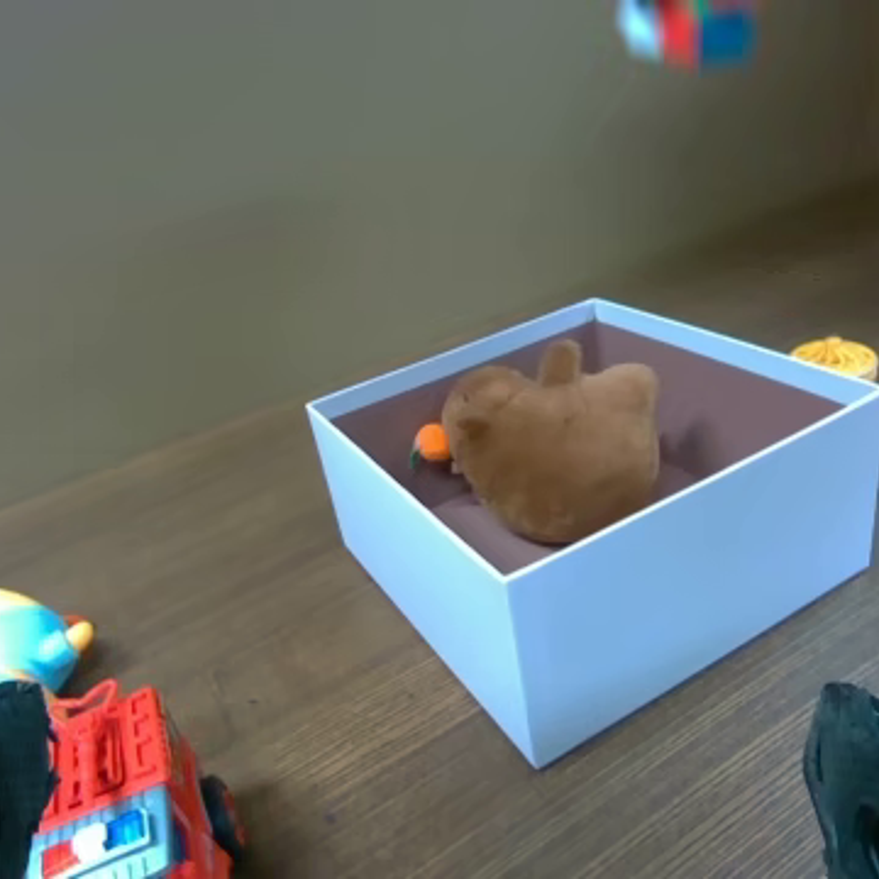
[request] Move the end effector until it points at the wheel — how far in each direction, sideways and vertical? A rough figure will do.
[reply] Just 3 in to the left and 6 in down.
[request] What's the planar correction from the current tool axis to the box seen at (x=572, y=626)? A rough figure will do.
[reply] The sideways and vertical offset from the gripper's axis to the box seen at (x=572, y=626) is 2 in to the right and 4 in down.
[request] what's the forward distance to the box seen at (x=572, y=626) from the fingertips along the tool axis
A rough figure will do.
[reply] 6 in more.
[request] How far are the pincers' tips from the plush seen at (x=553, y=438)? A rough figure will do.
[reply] 12 in away.
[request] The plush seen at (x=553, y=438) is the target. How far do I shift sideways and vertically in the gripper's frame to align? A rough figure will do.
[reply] To center the plush seen at (x=553, y=438) on the tool axis, the gripper moves 2 in to the right and 4 in down.
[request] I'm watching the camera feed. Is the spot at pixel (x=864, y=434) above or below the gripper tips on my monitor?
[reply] The spot at pixel (x=864, y=434) appears above the gripper tips in the photo.
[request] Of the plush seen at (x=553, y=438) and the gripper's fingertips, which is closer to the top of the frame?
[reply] The plush seen at (x=553, y=438) is closer to the top edge than the gripper's fingertips.
